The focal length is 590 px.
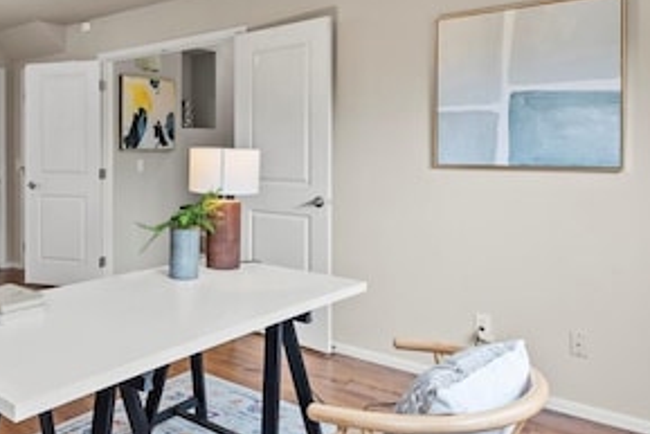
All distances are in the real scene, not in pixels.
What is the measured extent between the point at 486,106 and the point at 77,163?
332cm

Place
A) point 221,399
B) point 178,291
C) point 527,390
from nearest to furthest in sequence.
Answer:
point 527,390 → point 178,291 → point 221,399

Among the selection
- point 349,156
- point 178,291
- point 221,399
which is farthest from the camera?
point 349,156

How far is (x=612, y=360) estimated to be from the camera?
3.05 m

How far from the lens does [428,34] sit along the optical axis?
326 cm

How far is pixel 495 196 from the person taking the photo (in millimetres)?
3187

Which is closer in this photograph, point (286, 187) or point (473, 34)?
point (473, 34)

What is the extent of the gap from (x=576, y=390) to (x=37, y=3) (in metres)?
4.20

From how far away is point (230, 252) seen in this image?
235 centimetres

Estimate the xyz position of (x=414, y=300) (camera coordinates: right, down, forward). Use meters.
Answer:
(0.43, 0.43, 3.45)

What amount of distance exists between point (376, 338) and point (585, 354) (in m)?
1.00

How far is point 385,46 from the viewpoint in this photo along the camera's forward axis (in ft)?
11.1

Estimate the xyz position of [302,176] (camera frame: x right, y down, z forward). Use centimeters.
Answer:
(-17, -25, 364)

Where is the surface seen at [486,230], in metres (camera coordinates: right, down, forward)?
(0.74, 0.05, 3.23)

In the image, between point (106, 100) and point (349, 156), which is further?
point (106, 100)

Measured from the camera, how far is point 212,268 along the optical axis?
2.37m

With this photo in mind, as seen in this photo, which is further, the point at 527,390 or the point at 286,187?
the point at 286,187

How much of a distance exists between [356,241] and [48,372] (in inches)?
97.1

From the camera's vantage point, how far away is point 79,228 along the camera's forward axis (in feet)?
15.9

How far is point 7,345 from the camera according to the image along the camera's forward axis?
1381 mm

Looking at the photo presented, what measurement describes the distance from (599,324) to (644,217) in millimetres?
514

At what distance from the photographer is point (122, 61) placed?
16.2 ft

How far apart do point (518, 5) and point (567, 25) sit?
24 centimetres
